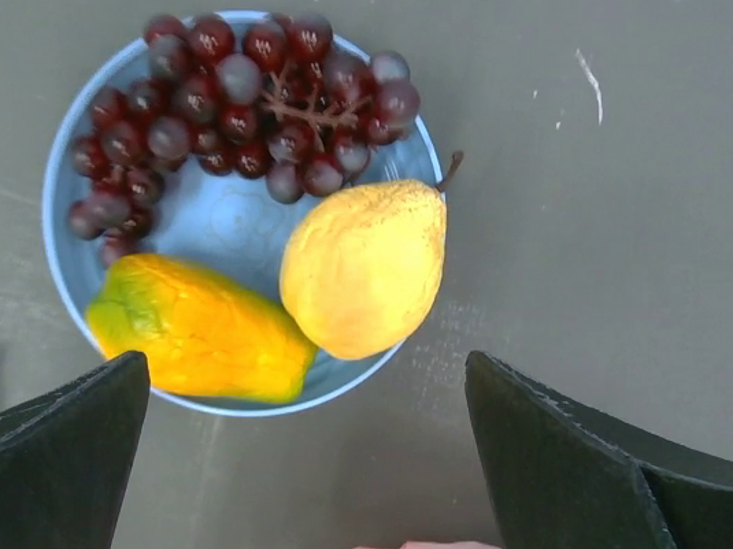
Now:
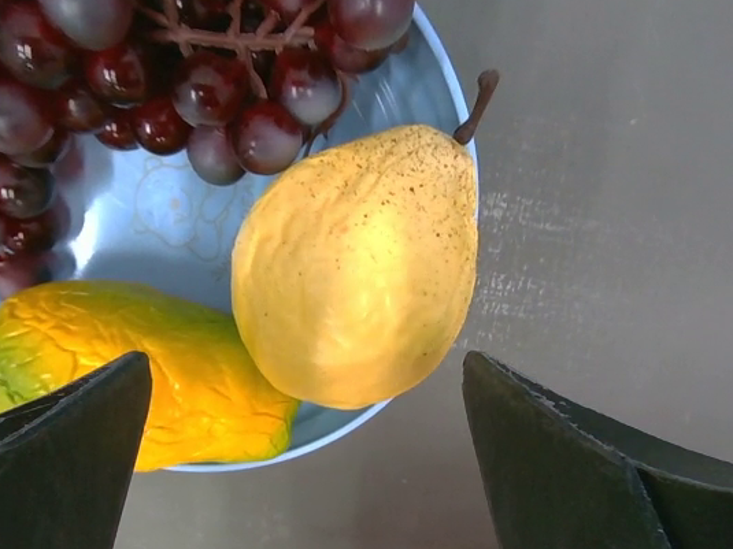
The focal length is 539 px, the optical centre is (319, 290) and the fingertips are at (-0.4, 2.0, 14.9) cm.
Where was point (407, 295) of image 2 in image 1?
[403, 270]
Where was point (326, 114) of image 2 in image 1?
[359, 166]
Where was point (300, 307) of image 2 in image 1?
[337, 270]
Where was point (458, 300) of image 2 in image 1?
[431, 280]
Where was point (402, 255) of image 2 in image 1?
[402, 244]
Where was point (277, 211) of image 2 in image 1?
[325, 214]
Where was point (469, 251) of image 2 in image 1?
[439, 253]
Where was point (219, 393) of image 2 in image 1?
[265, 336]
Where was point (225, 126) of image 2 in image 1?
[296, 165]
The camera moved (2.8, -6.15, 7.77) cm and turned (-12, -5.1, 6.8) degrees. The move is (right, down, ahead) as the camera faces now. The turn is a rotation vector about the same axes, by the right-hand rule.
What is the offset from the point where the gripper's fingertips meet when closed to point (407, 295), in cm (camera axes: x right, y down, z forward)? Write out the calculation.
Match in image 1: (403, 270)
Lens distortion: small
With the camera's turn undone = (403, 270) rotated by (12, 5.1, -6.8) degrees = (447, 140)
Parallax in y = 140 - 295 = -155 px
Pixels from centre = 140 - 290 = -150 px
Depth = (focal length · move down - pixels from centre · move ahead) / parallax = (539 · (-6.15) - (-150) · 7.77) / (-155) = (-3314.85 - (-1165.5)) / (-155) = -2149.35 / (-155) = 13.9 cm
Right of the camera = (x - centre x) · depth / focal length = (407 - 319) · 13.9 / 539 = 2.3 cm
Down from the camera = (y - centre y) · depth / focal length = (295 - 290) · 13.9 / 539 = 0.1 cm
Offset = (right, down, depth) - fingertips = (2.3, 0.1, 13.9) - (-0.4, 2.0, 14.9) = (2.7, -1.9, -1.0) cm
Would closing now pinch that exact spot? no
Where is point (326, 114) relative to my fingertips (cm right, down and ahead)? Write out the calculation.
Match in image 1: (359, 166)
Lens distortion: small
With the camera's turn undone = (359, 166) rotated by (12, 5.1, -6.8) degrees = (389, 30)
Parallax in y = 30 - 114 = -84 px
Pixels from centre = 30 - 290 = -260 px
Depth = (focal length · move down - pixels from centre · move ahead) / parallax = (539 · (-6.15) - (-260) · 7.77) / (-84) = (-3314.85 - (-2020.2)) / (-84) = -1294.65 / (-84) = 15.4 cm
Right of the camera = (x - centre x) · depth / focal length = (326 - 319) · 15.4 / 539 = 0.2 cm
Down from the camera = (y - centre y) · depth / focal length = (114 - 290) · 15.4 / 539 = -5.0 cm
Offset = (right, down, depth) - fingertips = (0.2, -5.0, 15.4) - (-0.4, 2.0, 14.9) = (0.6, -7.0, 0.5) cm
Would closing now pinch that exact spot? no
